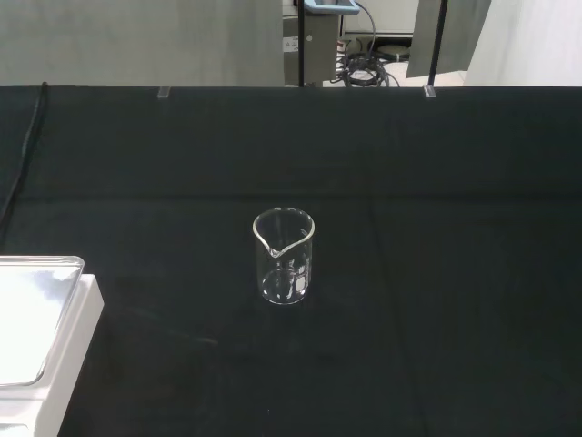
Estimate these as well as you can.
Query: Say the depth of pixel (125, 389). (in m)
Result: 0.57 m
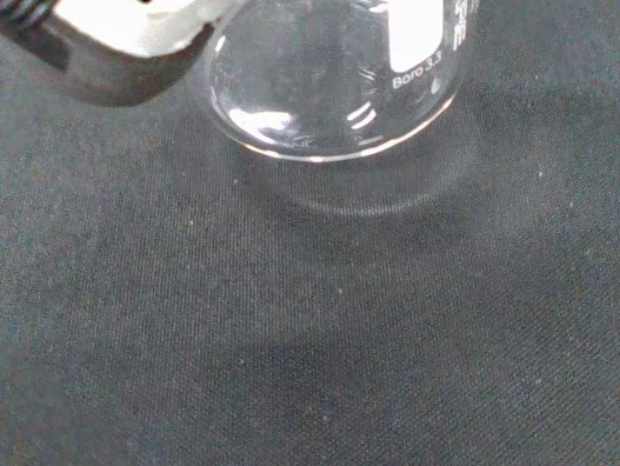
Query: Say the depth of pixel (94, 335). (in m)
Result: 0.15 m
